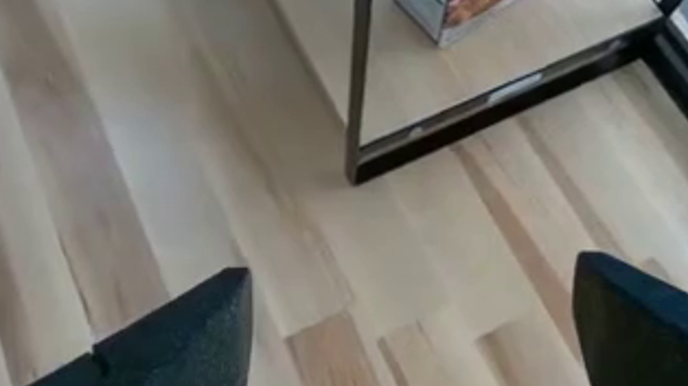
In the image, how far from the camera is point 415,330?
0.378 meters

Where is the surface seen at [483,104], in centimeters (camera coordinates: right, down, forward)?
(7.7, -5.0, 39.3)

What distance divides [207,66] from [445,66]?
5.82 inches

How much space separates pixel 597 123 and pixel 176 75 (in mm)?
255

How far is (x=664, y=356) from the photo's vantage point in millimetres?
80

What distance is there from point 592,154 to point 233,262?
21.7 centimetres

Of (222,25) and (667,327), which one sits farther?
(222,25)

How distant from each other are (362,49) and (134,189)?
18.6cm

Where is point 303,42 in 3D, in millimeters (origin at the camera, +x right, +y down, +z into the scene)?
(-22, -83, 389)

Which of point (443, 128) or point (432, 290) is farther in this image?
point (443, 128)

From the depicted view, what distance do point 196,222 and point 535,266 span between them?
188mm

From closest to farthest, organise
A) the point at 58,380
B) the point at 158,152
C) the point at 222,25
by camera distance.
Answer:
the point at 58,380 → the point at 158,152 → the point at 222,25

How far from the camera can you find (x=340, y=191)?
0.405m

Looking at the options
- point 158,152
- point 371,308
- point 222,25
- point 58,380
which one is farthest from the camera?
point 222,25

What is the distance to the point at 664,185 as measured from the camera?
410 millimetres

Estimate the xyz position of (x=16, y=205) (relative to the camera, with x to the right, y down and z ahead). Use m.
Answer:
(-0.182, 0.006, 0.397)

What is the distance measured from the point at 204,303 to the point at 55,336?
12.56 inches

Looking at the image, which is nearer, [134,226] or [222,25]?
[134,226]

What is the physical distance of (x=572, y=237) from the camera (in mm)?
398

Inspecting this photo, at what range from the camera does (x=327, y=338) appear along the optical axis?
0.375 meters

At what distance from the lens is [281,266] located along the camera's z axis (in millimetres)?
388

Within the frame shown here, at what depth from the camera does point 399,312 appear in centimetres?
38.1

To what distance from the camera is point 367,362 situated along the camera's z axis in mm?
371
